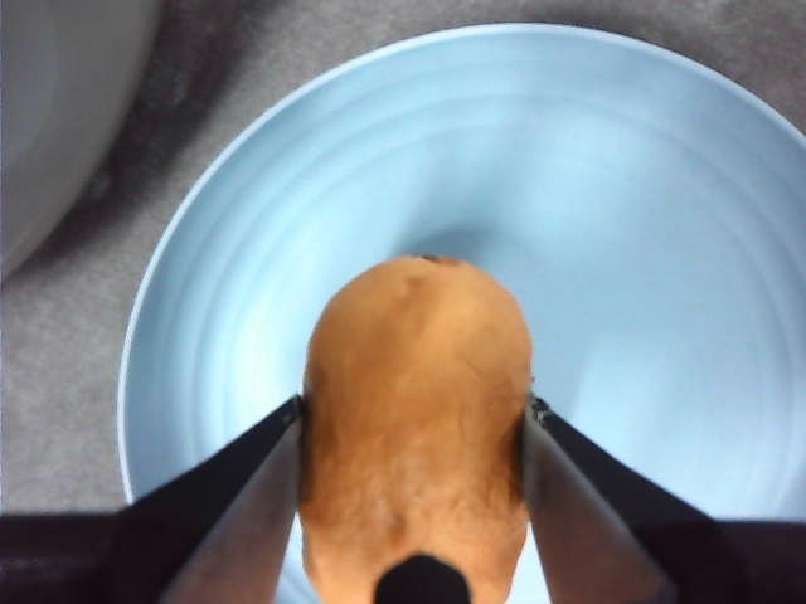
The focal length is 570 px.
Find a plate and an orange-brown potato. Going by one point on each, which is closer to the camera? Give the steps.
Plate: pixel (625, 188), depth ≈ 15.5 cm
Orange-brown potato: pixel (418, 376), depth ≈ 10.7 cm
Depths: 10.7 < 15.5
Closer: orange-brown potato
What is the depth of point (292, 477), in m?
0.114
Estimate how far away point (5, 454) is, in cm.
17.6
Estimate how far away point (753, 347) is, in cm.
15.8
